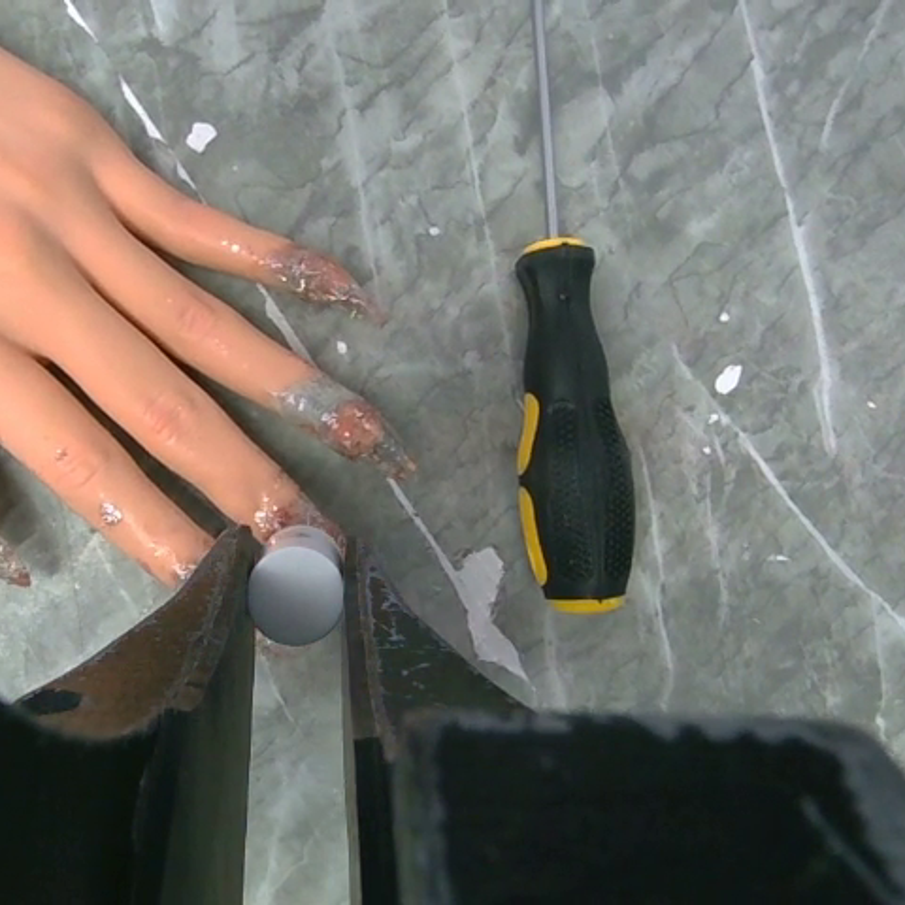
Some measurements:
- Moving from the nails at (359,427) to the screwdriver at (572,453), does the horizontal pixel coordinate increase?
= yes
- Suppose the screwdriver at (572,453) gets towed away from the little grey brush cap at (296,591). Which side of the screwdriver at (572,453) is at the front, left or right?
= right
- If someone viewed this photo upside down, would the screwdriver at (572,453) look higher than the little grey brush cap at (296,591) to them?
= no
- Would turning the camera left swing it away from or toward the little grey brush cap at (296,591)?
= toward
